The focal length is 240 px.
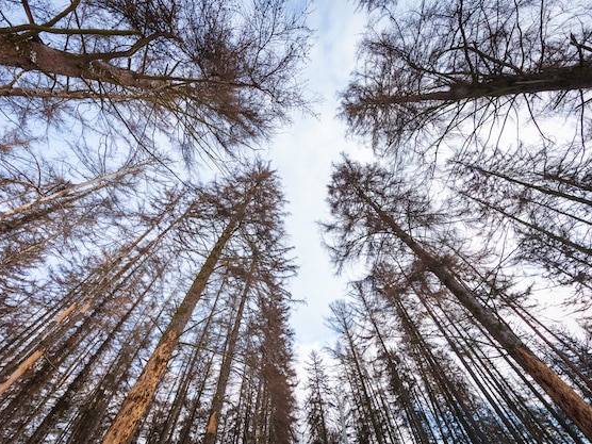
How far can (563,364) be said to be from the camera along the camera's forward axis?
13.9m

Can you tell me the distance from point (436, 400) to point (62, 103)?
58.2 ft

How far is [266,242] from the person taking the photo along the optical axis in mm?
6782

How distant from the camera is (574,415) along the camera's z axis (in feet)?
11.9

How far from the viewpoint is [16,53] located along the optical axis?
2.20 meters

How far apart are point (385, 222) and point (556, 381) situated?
15.2 ft

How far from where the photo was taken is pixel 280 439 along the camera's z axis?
1158 centimetres

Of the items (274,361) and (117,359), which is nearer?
(274,361)

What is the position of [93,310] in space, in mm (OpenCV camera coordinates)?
(-8928, 3894, 10517)

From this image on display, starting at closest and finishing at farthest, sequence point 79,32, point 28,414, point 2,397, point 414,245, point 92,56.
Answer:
point 79,32 < point 92,56 < point 414,245 < point 2,397 < point 28,414

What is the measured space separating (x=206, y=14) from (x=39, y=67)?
174 cm

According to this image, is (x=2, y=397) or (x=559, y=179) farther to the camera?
(x=2, y=397)

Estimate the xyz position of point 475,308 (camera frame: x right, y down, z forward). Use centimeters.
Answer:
(363, 175, 486)

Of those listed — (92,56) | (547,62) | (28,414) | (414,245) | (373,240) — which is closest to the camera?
(92,56)

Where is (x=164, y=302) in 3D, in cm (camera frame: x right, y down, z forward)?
(-690, 425, 1256)

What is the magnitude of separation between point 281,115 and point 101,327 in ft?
40.2

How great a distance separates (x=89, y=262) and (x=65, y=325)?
2260 mm

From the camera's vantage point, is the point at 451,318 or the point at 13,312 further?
the point at 451,318

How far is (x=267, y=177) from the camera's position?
347 inches

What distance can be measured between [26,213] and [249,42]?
10.4m

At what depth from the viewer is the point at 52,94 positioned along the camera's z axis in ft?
9.71

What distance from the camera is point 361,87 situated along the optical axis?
4.99 metres

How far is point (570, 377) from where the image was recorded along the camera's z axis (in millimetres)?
14017
